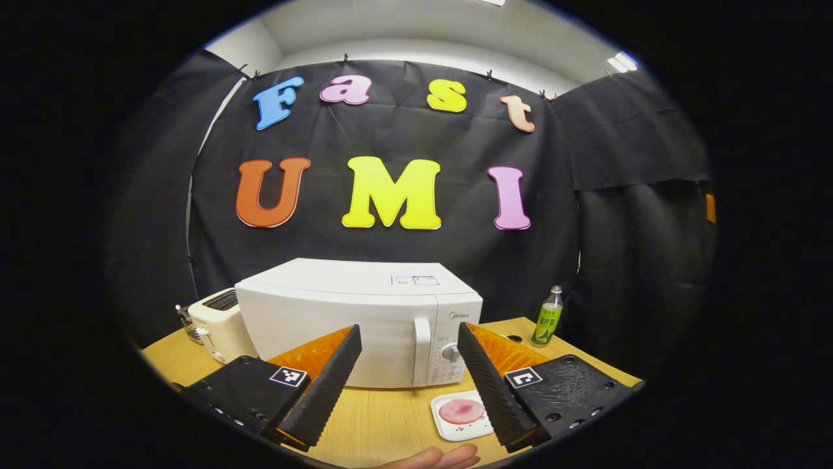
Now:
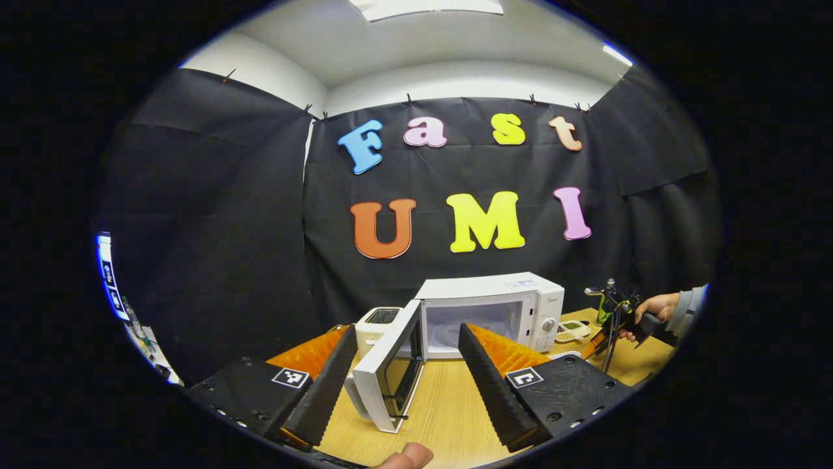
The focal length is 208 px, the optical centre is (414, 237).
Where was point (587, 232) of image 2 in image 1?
[525, 222]
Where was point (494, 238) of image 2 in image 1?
[400, 214]
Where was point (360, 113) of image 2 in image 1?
[289, 71]
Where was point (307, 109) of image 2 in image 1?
[242, 68]
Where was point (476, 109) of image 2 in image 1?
[417, 72]
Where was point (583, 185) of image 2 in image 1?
[528, 171]
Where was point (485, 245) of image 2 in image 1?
[388, 221]
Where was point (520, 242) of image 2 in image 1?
[435, 224]
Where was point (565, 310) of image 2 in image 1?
[484, 318]
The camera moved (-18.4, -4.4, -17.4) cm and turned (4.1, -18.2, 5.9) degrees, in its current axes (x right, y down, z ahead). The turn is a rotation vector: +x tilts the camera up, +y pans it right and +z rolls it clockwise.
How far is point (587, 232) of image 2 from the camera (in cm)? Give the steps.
Same point in image 1: (525, 222)
Lens distortion: too large to triangulate
Depth ≈ 74.7 cm
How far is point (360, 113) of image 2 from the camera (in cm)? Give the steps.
Same point in image 1: (289, 71)
Lens distortion: too large to triangulate
Depth ≈ 95.7 cm
